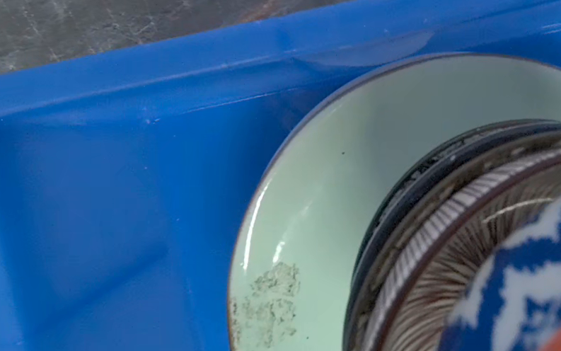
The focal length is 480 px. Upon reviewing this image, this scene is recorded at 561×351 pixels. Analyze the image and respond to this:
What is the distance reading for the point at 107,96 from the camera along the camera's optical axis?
169 millimetres

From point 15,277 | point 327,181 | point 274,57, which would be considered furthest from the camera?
point 327,181

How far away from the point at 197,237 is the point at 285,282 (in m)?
0.063

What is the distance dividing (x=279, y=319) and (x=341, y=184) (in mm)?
61

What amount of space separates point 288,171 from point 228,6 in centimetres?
9.4

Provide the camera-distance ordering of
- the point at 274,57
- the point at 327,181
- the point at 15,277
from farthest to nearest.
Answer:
the point at 327,181 → the point at 15,277 → the point at 274,57

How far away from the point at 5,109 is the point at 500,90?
0.165m

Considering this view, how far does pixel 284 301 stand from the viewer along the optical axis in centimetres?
22.0

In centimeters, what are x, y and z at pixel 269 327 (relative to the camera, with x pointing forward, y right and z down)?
(22.0, -0.2, 6.0)

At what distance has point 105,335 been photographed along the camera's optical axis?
21.1cm

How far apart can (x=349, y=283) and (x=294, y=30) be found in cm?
11.3

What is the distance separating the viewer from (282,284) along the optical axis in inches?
8.61

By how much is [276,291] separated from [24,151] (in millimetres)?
102

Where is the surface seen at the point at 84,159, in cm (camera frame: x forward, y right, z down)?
(21.3, -7.1, -0.7)

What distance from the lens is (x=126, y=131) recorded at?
0.789 ft

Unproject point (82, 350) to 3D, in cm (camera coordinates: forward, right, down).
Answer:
(19.9, -6.4, 5.6)

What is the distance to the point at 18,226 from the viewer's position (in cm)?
18.3

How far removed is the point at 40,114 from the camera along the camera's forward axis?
7.04 inches

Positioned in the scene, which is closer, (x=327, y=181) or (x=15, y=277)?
(x=15, y=277)

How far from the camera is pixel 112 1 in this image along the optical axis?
0.263m

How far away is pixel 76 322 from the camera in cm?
19.9

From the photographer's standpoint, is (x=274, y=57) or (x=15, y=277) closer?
(x=274, y=57)

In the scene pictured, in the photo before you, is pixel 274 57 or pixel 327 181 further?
pixel 327 181
